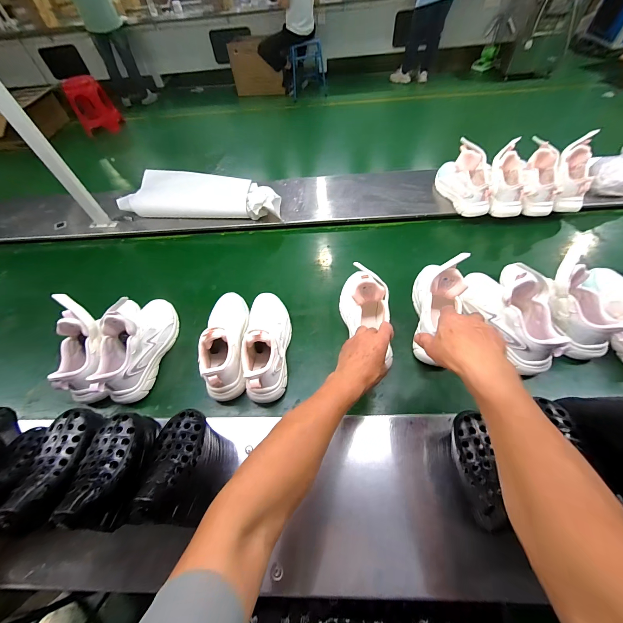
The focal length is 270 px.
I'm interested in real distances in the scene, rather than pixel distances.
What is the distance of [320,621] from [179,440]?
0.335m

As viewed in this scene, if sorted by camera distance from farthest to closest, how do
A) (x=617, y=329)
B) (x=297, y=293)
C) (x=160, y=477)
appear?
(x=297, y=293) → (x=617, y=329) → (x=160, y=477)

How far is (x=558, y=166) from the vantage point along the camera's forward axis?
0.747 meters

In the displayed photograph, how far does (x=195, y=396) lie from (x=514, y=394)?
0.551m

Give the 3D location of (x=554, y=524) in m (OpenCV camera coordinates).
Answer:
(0.196, 0.172, 0.221)

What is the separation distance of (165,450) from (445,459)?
1.412ft

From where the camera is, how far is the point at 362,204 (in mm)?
870

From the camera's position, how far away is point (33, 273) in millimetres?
844

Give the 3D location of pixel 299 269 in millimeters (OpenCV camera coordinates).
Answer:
(-35, -119, 781)

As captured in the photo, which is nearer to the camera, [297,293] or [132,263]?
[297,293]

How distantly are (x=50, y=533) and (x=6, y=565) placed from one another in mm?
62

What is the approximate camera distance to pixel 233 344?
540 mm

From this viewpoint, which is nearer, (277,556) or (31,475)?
(31,475)

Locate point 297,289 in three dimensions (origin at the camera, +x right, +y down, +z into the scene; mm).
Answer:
(-38, -59, 742)

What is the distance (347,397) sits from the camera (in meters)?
0.380

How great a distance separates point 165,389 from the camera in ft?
1.931

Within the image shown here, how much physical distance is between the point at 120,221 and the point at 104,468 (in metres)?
0.802

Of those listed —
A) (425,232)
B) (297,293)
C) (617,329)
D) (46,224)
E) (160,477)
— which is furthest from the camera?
(46,224)

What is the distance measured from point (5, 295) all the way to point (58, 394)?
42.2 centimetres

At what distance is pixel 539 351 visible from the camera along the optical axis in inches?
19.65

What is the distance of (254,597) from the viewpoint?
0.228m

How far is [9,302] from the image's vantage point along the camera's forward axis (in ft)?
2.630

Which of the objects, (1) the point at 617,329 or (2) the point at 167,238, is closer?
(1) the point at 617,329
